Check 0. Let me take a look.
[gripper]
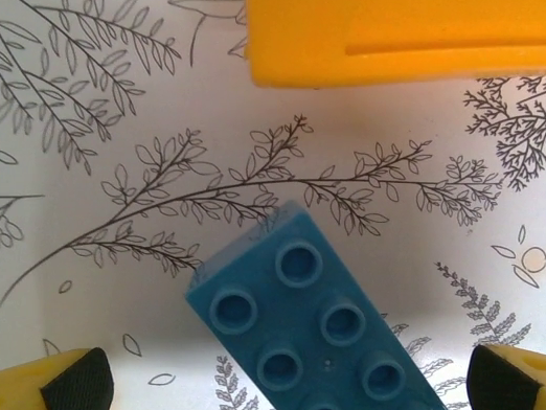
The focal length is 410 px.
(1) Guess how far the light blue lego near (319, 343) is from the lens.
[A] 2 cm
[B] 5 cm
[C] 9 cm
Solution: [C]
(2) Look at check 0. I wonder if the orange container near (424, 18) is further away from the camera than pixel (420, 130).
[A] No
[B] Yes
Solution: [A]
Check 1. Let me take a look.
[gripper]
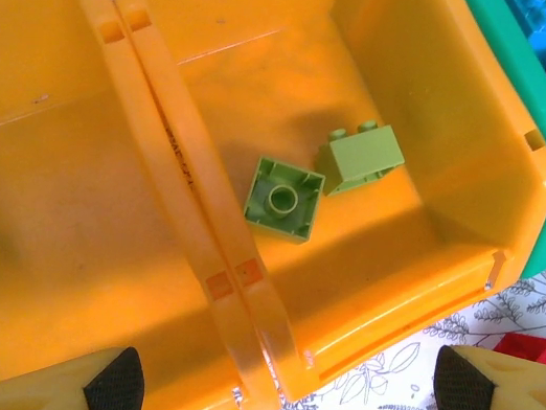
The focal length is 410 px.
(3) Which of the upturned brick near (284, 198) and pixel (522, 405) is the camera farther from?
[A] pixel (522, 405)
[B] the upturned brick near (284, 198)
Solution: [B]
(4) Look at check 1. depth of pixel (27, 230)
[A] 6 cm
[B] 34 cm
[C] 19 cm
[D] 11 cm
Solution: [C]
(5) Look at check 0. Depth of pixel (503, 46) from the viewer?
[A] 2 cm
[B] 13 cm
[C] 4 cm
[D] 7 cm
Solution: [D]
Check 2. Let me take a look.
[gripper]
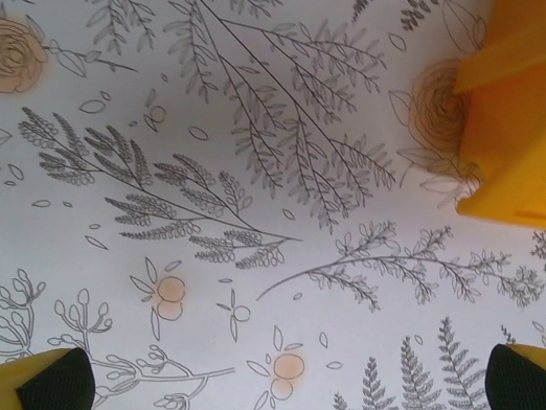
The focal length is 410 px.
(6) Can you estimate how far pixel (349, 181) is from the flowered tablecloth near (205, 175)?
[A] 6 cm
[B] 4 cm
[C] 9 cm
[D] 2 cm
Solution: [A]
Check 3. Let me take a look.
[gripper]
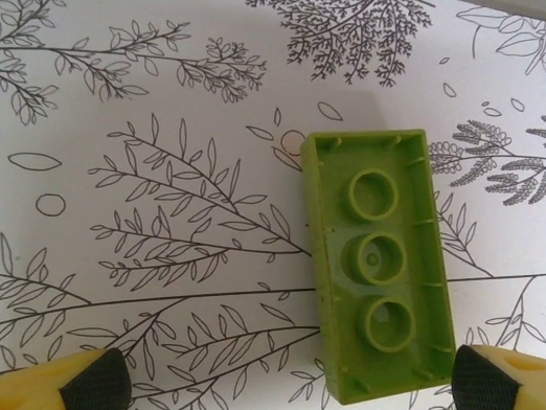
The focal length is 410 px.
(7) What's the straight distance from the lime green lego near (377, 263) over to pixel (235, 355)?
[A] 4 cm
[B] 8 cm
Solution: [A]
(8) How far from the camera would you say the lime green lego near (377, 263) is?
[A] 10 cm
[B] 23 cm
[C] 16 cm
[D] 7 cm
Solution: [A]
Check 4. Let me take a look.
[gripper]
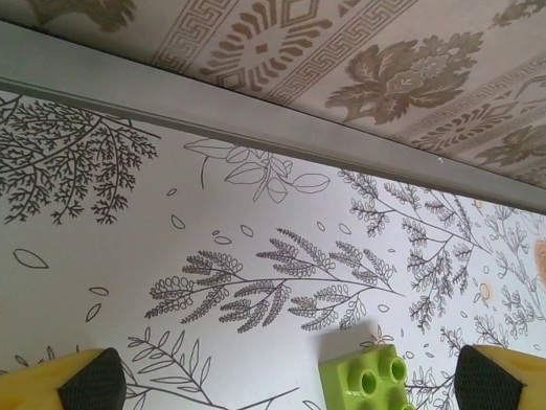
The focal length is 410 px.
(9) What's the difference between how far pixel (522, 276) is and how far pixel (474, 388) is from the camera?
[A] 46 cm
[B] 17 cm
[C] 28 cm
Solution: [B]
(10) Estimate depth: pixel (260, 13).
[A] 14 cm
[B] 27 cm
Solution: [A]
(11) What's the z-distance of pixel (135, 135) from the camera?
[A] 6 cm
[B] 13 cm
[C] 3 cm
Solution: [B]
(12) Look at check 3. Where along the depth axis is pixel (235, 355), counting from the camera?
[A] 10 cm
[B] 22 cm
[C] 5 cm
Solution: [A]
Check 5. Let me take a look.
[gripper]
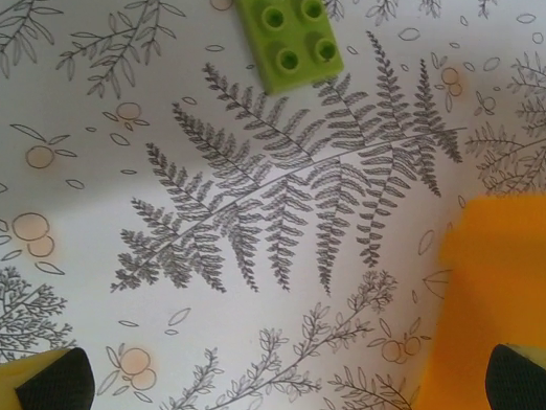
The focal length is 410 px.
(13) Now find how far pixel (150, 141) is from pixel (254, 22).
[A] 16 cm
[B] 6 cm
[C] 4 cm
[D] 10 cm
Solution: [B]
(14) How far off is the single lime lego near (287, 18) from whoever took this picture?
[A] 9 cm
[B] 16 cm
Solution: [B]
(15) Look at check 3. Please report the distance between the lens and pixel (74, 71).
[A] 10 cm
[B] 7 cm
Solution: [A]
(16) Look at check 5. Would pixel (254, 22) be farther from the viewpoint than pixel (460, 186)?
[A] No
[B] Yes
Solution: [A]
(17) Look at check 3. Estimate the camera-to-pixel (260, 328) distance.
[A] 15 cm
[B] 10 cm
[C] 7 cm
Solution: [B]
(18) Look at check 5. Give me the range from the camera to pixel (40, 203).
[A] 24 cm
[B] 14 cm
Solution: [B]
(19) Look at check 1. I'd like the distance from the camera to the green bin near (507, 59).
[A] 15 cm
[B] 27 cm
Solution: [A]
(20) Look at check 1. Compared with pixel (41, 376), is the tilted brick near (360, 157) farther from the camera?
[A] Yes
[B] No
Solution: [A]
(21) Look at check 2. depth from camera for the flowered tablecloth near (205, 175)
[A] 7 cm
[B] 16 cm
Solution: [B]
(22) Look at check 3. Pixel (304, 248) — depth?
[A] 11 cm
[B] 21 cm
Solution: [A]
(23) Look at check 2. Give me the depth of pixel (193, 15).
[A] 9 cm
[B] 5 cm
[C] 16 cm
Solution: [C]
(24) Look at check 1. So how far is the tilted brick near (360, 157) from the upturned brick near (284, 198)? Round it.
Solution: 4 cm
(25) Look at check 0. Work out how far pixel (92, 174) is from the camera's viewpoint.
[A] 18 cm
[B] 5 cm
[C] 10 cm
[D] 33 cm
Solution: [C]
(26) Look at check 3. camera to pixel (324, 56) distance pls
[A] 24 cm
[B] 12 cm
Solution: [B]
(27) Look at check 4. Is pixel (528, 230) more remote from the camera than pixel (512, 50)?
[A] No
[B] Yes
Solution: [B]
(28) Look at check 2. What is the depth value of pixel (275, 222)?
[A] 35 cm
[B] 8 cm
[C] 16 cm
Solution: [C]
